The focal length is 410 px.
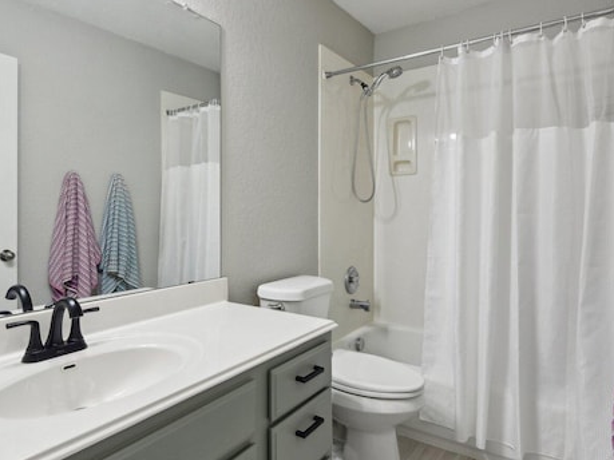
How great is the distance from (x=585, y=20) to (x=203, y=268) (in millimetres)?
2041

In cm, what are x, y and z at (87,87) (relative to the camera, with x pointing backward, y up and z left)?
(-119, 43, 65)

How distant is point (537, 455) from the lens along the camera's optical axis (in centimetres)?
193

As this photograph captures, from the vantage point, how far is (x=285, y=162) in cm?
194

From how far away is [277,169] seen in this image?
6.24 feet

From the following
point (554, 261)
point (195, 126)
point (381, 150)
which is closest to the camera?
point (195, 126)

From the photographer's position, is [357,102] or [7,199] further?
[357,102]

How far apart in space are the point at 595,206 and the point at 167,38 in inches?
70.6

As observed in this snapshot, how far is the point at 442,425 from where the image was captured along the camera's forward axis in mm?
2113

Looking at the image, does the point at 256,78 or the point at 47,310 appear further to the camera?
the point at 256,78

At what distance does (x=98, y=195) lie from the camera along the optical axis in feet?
4.05

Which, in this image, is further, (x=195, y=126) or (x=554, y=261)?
(x=554, y=261)

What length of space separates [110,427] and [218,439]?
0.30 meters

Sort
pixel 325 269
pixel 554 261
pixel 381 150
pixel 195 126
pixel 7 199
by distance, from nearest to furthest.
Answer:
pixel 7 199, pixel 195 126, pixel 554 261, pixel 325 269, pixel 381 150

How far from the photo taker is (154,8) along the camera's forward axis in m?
1.35

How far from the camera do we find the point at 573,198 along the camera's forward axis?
178cm

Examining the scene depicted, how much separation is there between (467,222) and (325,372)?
109 centimetres

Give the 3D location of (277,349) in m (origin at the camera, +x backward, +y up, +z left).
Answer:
(-1.09, -0.31, 0.08)

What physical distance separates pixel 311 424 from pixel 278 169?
1.09 metres

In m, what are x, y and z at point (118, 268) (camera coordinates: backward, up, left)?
(-1.29, -0.12, 0.60)

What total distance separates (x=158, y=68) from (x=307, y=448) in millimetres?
1309

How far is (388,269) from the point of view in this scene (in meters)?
2.70

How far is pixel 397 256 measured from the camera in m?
2.67
